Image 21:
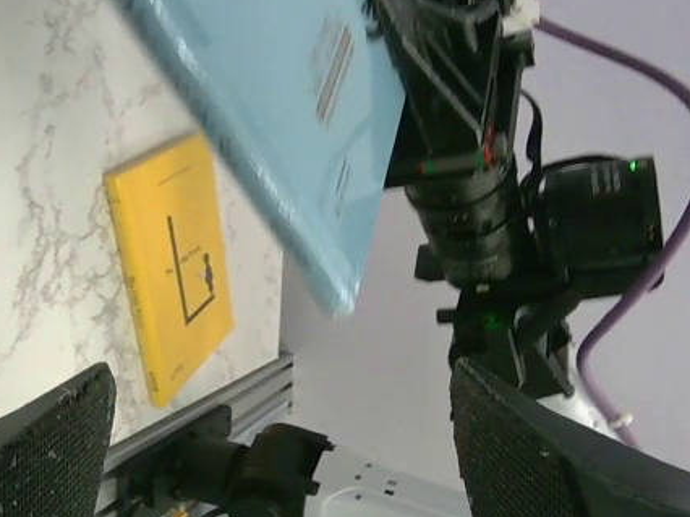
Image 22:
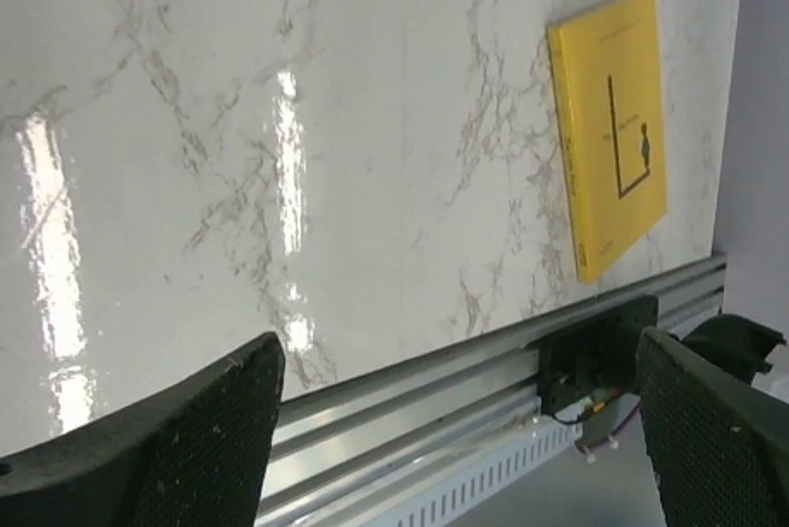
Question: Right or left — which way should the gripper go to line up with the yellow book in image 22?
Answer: Right

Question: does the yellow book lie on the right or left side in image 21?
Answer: Left

